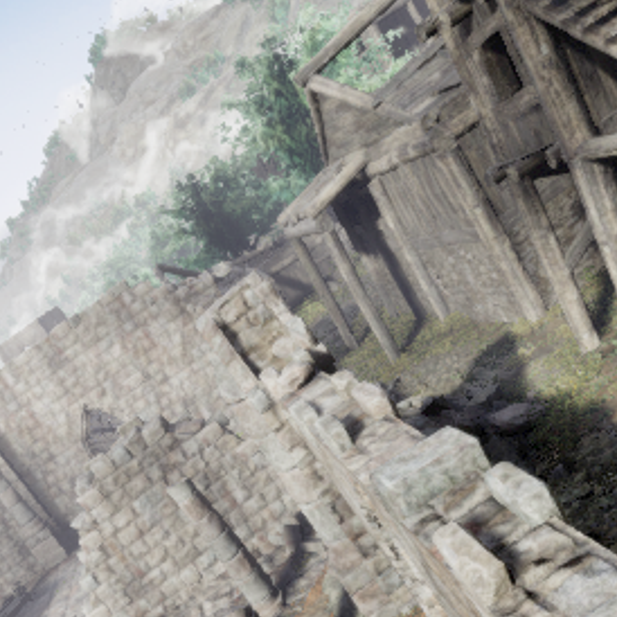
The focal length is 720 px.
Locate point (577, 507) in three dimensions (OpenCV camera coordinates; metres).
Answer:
(4.07, 3.09, 11.06)

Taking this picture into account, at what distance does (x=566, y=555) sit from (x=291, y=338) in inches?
292

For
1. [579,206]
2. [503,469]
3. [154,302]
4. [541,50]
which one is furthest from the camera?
[154,302]

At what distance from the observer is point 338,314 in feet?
89.0

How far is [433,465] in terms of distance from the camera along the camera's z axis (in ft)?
17.7

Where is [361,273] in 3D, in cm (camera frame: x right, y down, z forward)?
(246, -149, 3649)

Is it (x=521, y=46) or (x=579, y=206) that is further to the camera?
(x=579, y=206)

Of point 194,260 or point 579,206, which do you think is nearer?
point 579,206

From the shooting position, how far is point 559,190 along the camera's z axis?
1840 centimetres

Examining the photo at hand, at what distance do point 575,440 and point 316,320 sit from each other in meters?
23.0

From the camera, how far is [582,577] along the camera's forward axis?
3.88 m

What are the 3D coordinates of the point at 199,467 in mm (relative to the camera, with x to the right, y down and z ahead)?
(-2575, 3743, 16290)

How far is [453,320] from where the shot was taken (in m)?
22.3

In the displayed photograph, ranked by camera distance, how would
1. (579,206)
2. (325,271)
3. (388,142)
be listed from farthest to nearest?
(325,271) → (388,142) → (579,206)

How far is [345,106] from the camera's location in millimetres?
21080

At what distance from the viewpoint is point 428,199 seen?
64.7 ft

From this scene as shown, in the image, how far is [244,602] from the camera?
583 inches

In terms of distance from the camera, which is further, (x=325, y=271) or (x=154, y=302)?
(x=325, y=271)

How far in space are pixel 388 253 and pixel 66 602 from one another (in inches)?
598

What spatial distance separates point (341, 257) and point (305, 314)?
533 inches

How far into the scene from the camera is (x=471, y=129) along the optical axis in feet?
59.0

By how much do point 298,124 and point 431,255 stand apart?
1433 cm

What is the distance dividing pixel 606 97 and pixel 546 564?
9594 millimetres
